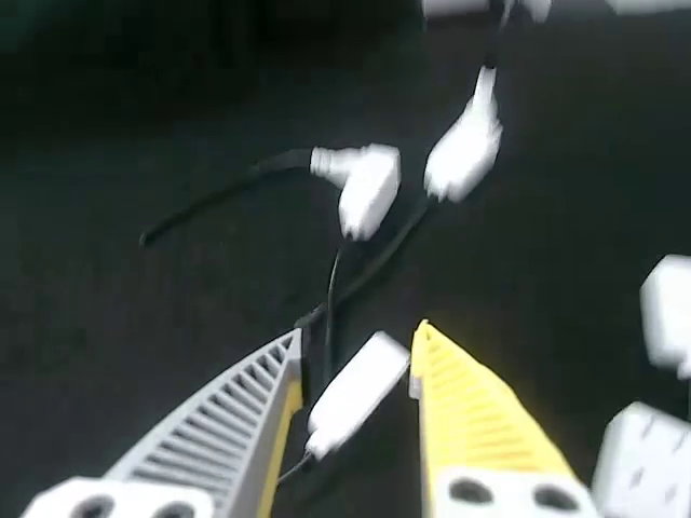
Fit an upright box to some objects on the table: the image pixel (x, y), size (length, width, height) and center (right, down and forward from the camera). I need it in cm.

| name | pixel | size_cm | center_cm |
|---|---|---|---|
| white cable connector | [358, 389] | [6.0, 2.1, 2.0] | [0.4, 6.4, 22.6] |
| white cable connector | [368, 177] | [7.7, 5.2, 2.6] | [0.7, -4.9, 29.9] |
| white cable connector | [460, 160] | [6.7, 3.1, 4.2] | [7.5, -7.1, 30.1] |

